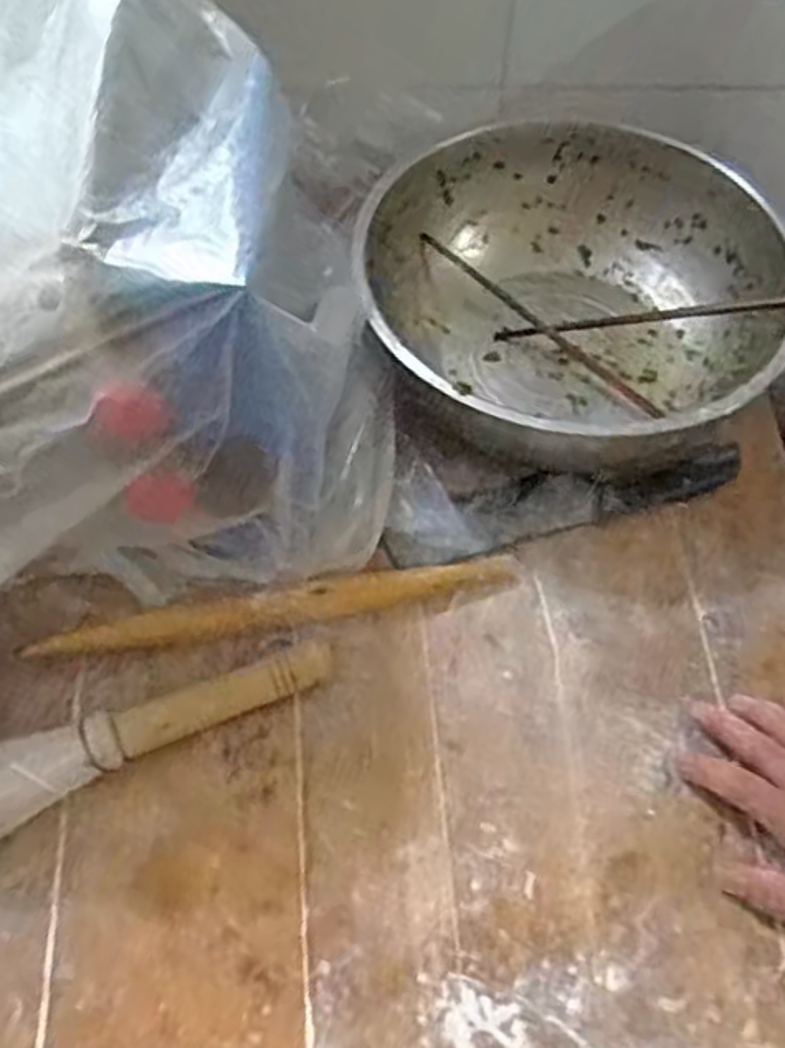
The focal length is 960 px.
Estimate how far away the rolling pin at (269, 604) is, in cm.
60.8
